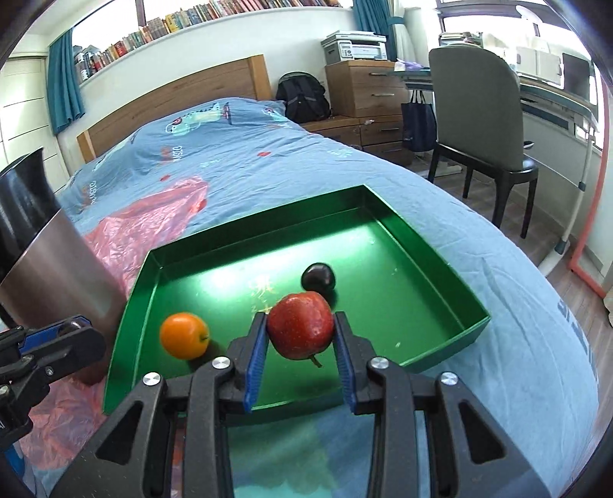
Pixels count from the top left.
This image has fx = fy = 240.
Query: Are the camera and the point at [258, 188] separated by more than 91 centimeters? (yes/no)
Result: no
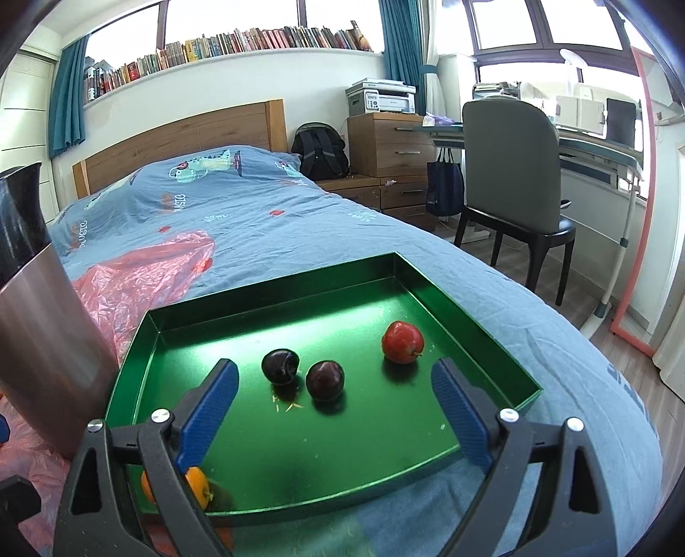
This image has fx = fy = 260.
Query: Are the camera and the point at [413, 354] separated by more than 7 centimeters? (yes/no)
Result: yes
